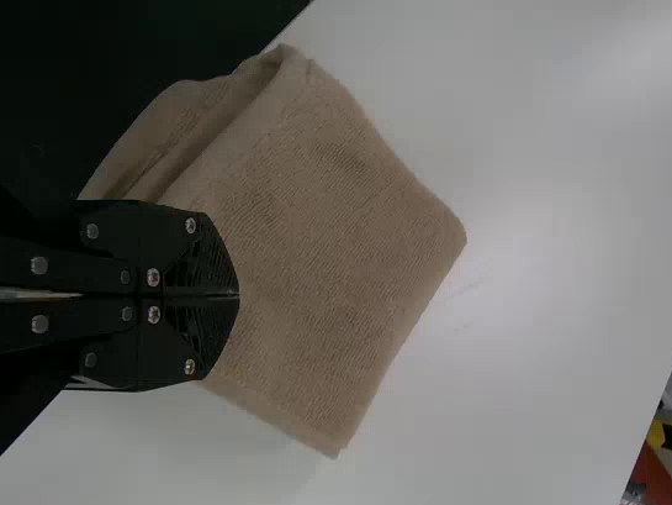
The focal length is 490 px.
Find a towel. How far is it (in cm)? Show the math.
Pixel: (326, 247)
Opposite edges: (154, 100), (387, 366)
Size in the image = √((387 - 154)² + (366 - 100)²) = 354 px
True size ≈ 19.6 cm
Distance = focal length · true size / size in the image = 490 · 19.6 / 354 = 27.1 cm
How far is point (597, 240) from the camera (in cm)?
52.6
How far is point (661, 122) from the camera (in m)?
0.593
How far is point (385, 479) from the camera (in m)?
0.373
